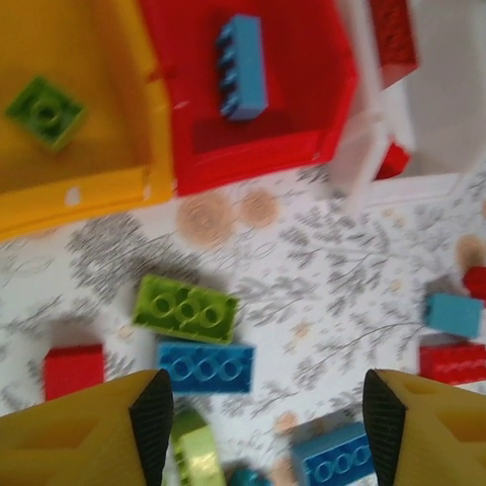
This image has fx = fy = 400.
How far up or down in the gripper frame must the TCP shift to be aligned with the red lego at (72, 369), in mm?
83mm down
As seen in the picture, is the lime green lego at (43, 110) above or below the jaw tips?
above
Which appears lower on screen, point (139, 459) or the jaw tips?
point (139, 459)
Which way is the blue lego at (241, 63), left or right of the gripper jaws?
left
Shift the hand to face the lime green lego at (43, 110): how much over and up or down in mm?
128mm to the left, 42mm up
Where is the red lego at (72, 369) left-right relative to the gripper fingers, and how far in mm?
105mm to the left
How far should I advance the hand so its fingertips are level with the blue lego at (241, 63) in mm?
219mm
